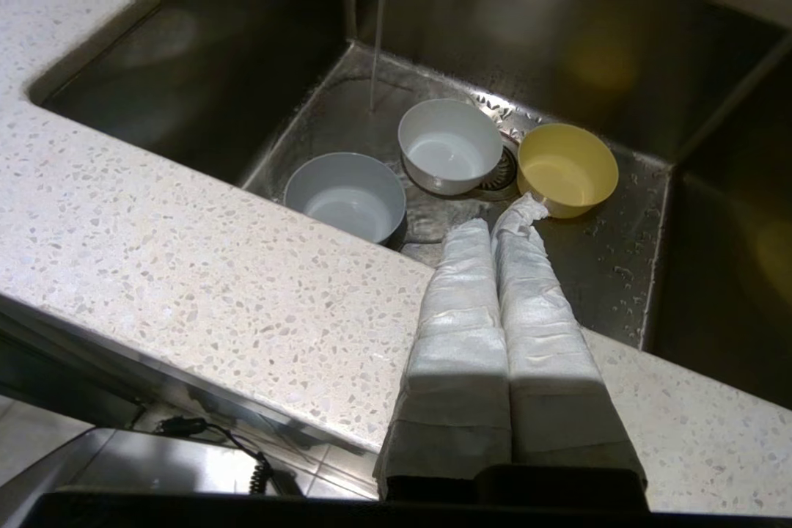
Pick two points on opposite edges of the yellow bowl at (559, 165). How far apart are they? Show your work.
True size ≈ 11.8 cm
Edges: (525, 136), (603, 201)
Size in pixels = √((603 − 525)² + (201 − 136)²) = 102 px
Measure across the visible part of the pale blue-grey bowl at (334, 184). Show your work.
True size ≈ 12.3 cm
Edges: (296, 169), (405, 213)
Size in pixels = √((405 − 296)² + (213 − 169)²) = 118 px
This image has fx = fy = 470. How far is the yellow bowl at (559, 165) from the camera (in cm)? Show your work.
Depth = focal length × true size ÷ size in pixels = 470 × 11.8 ÷ 102 = 54.4 cm
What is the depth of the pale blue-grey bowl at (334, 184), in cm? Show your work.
Depth = focal length × true size ÷ size in pixels = 470 × 12.3 ÷ 118 = 49.0 cm
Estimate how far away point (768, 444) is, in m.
0.23
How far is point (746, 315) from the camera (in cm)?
36.3
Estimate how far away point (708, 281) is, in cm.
44.0
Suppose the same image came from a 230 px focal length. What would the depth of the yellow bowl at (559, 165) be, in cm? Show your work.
Depth = focal length × true size ÷ size in pixels = 230 × 11.8 ÷ 102 = 26.6 cm
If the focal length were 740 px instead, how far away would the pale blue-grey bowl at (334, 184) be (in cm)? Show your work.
Depth = focal length × true size ÷ size in pixels = 740 × 12.3 ÷ 118 = 77.1 cm
